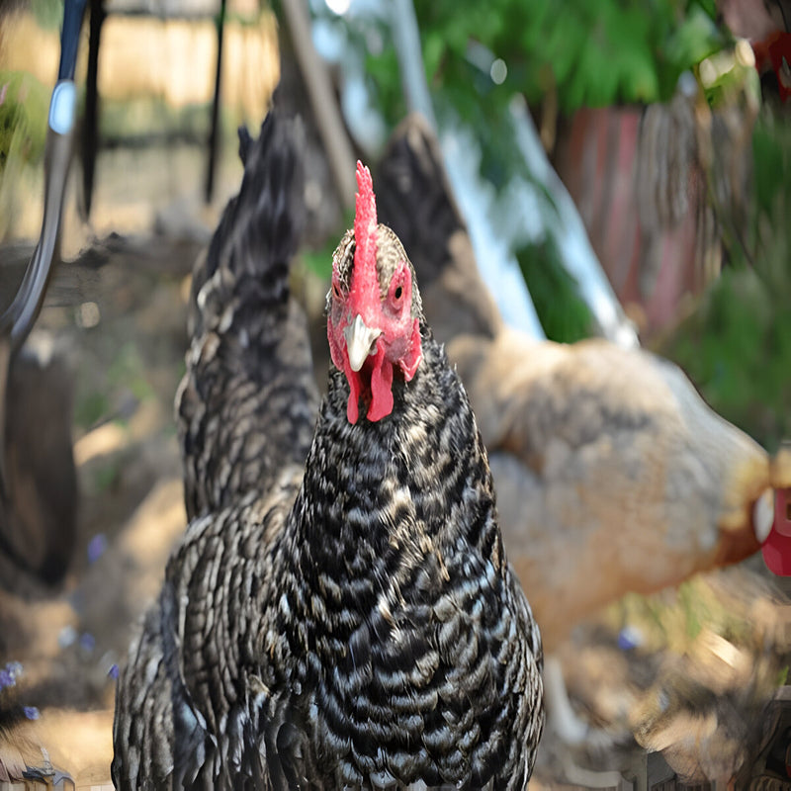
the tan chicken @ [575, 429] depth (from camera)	61 cm
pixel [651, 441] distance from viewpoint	60 cm
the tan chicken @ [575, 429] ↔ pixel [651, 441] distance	4 cm
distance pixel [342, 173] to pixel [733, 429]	27 cm
